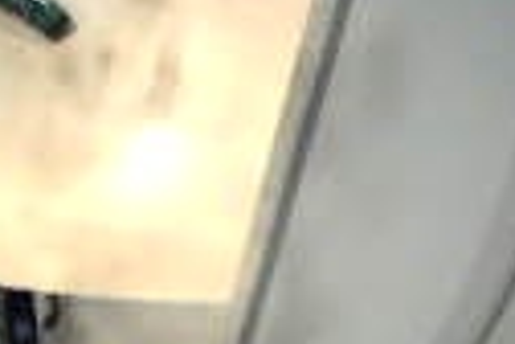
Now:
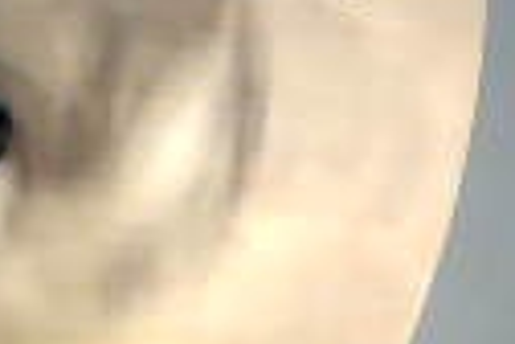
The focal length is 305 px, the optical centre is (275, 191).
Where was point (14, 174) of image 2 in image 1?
[61, 47]
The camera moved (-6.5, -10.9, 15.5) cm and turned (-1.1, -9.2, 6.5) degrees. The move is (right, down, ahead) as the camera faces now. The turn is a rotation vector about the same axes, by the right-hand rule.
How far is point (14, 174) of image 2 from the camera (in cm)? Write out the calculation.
In image 1: (61, 47)
Lens distortion: too large to triangulate
Depth by eye ≈ 10.0 cm
